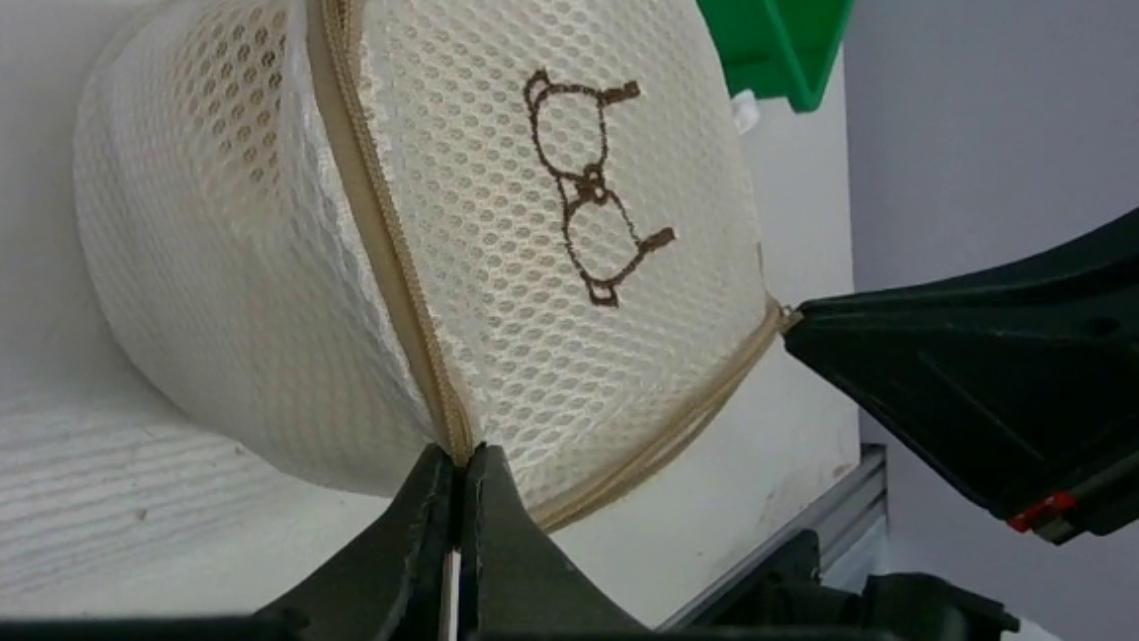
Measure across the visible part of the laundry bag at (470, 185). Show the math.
Actual size ~ 17.8 cm
Endpoints: (185, 409), (697, 8)
Size in the image = sqrt((697 - 185)**2 + (409 - 8)**2) = 650 px
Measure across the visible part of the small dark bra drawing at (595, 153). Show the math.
Actual size ~ 4.6 cm
Endpoints: (579, 86), (626, 278)
Size in the image = sqrt((626 - 579)**2 + (278 - 86)**2) = 198 px
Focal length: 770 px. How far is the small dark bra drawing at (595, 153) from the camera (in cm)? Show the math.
Depth = focal length * actual size / size in the image = 770 * 4.6 / 198 = 17.9 cm
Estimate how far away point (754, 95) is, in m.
0.50
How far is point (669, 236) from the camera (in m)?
0.20
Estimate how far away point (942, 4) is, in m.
0.68
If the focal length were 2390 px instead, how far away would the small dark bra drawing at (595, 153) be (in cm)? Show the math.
Depth = focal length * actual size / size in the image = 2390 * 4.6 / 198 = 55.5 cm
